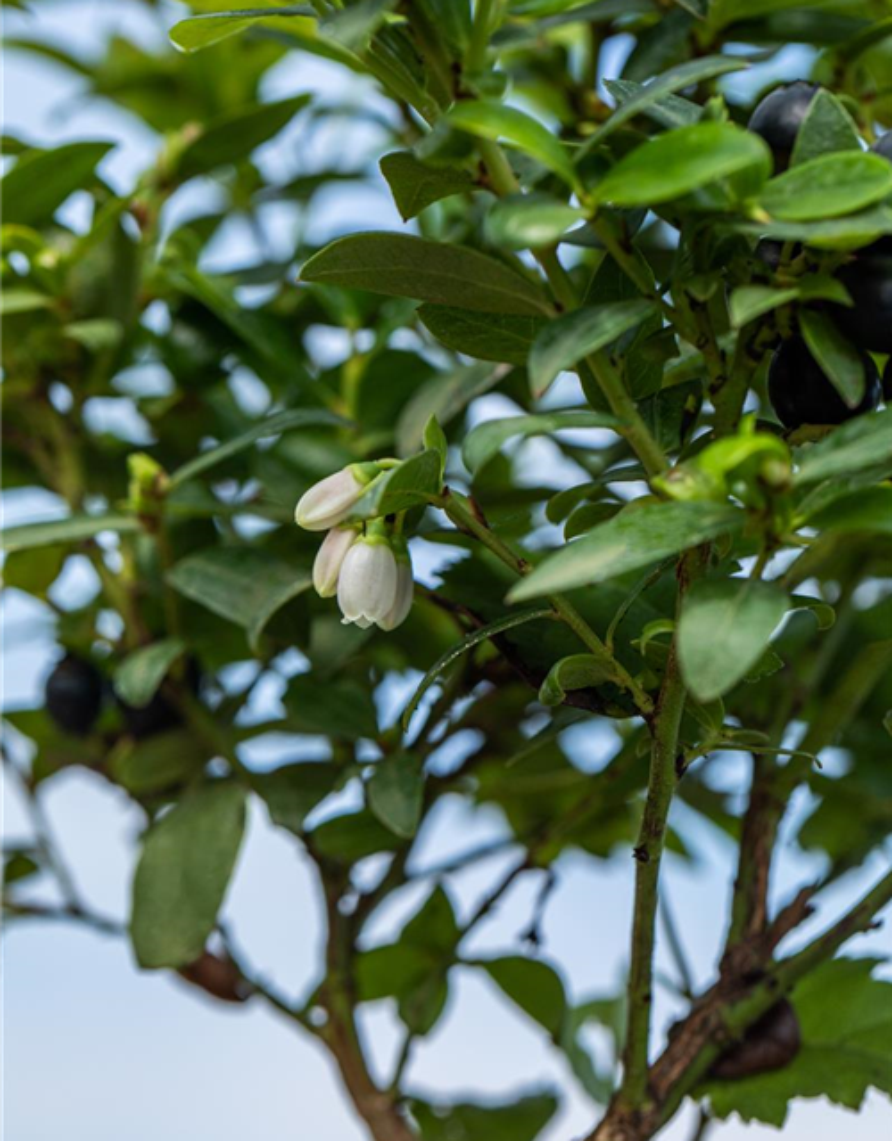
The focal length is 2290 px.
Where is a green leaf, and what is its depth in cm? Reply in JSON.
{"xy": [423, 273], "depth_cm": 23.0}
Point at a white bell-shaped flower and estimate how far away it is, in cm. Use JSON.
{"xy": [368, 580], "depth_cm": 23.9}
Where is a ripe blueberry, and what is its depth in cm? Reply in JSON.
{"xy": [812, 389], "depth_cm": 23.0}
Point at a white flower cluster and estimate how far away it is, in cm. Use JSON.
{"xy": [357, 553], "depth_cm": 23.9}
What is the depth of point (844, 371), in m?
0.22
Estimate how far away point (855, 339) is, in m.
0.22
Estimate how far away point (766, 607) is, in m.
0.20
